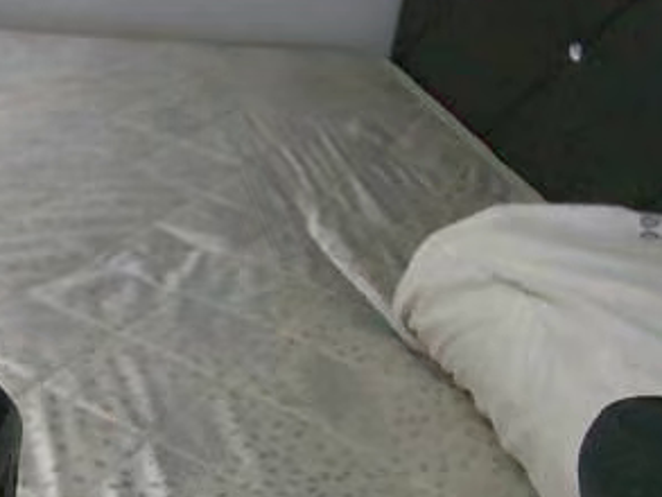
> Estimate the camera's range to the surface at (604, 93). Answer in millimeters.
about 1095 millimeters
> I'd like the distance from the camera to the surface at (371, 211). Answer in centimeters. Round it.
about 105 centimeters
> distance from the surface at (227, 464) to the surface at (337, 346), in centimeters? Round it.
about 20 centimeters
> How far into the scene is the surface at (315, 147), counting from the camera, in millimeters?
about 1165 millimeters
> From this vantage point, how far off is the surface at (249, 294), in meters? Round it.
about 0.85 meters
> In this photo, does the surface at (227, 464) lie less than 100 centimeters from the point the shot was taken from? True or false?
true
